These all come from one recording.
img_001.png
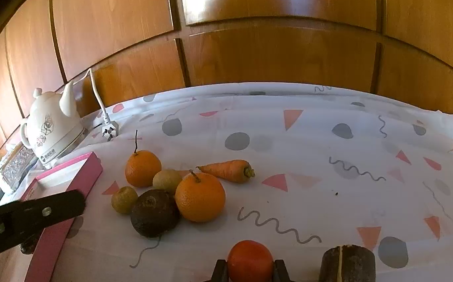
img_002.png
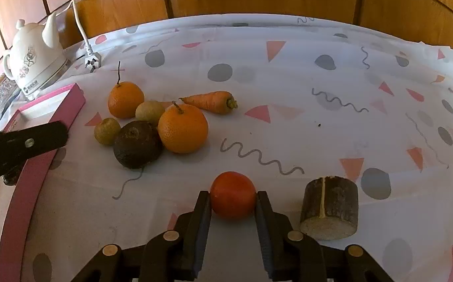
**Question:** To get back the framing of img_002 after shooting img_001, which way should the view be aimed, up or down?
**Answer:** Down

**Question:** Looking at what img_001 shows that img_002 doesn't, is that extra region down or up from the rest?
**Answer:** Up

